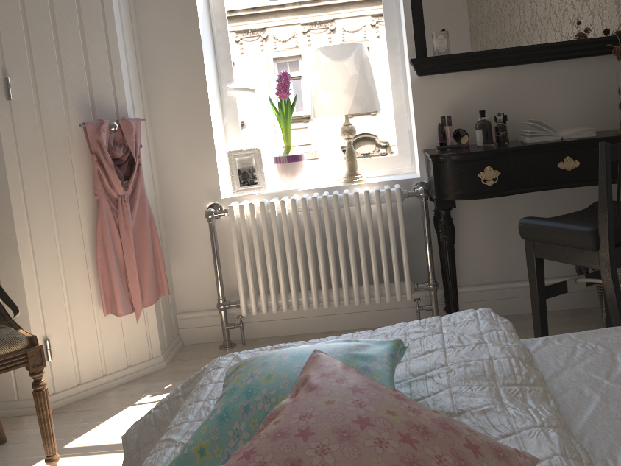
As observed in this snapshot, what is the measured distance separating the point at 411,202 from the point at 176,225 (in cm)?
113

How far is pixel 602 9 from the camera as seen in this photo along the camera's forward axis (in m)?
2.80

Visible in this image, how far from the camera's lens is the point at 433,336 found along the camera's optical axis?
54.8 inches

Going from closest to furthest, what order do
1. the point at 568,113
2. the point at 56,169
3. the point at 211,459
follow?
the point at 211,459, the point at 56,169, the point at 568,113

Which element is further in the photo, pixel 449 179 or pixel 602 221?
pixel 449 179

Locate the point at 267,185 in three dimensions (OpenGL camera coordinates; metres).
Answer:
(-0.22, 0.25, -3.36)

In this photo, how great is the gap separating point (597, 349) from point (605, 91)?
6.20 feet

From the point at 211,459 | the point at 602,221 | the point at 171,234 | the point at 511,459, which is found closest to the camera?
the point at 511,459

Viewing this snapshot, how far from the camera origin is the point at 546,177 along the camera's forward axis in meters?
2.60

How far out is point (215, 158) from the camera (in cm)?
308

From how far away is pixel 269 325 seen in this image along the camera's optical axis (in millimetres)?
3198

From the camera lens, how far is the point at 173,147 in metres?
3.09

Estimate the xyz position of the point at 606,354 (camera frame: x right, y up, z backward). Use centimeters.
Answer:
(61, -25, -135)

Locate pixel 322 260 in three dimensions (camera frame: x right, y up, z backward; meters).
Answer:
(0.06, -0.12, -2.96)

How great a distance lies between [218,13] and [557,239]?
6.54 ft

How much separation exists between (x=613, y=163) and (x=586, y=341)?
1388 mm

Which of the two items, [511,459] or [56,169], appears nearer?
[511,459]

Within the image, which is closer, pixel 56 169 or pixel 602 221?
pixel 602 221

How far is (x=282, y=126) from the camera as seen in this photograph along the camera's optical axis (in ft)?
10.2

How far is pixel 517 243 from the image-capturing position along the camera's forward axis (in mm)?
3036

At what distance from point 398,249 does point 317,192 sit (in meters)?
0.47

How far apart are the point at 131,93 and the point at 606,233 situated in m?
2.02

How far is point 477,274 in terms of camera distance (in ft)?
10.1
